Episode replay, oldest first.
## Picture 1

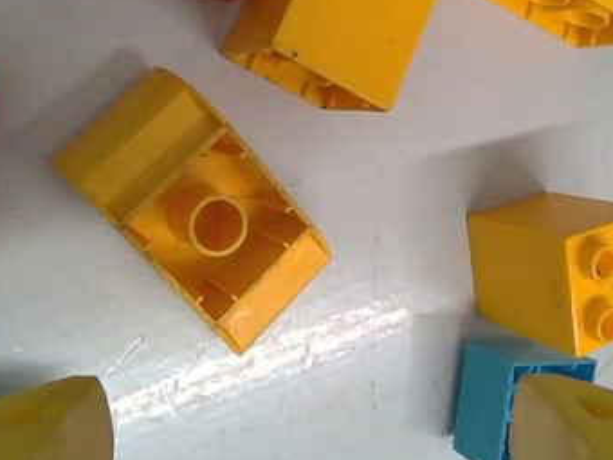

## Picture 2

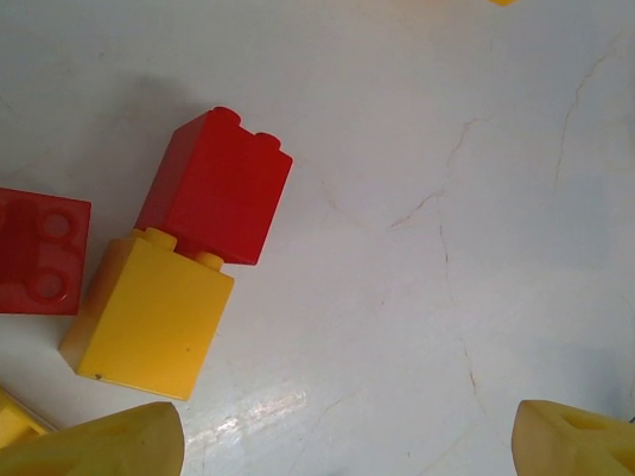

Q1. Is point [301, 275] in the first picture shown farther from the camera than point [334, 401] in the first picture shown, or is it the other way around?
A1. Point [334, 401] in the first picture shown

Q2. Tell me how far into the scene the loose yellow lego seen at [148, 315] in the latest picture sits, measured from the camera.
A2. Approximately 12.9 cm

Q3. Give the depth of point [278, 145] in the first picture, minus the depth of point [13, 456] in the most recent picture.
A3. 10.6 cm

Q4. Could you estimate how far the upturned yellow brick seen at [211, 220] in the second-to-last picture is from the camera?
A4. Approximately 15.4 cm

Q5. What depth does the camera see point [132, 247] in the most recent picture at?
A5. Approximately 12.8 cm

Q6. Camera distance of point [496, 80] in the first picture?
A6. Approximately 20.5 cm

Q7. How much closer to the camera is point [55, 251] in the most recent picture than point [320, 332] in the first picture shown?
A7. 6.6 cm

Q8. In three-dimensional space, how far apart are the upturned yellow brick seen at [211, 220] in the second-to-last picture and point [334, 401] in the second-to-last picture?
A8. Approximately 7.1 cm

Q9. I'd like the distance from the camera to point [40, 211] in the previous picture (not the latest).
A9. Approximately 15.5 cm

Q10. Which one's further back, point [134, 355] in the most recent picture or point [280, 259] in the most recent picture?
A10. Point [280, 259] in the most recent picture

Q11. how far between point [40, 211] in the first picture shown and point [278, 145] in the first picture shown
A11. Approximately 5.9 cm

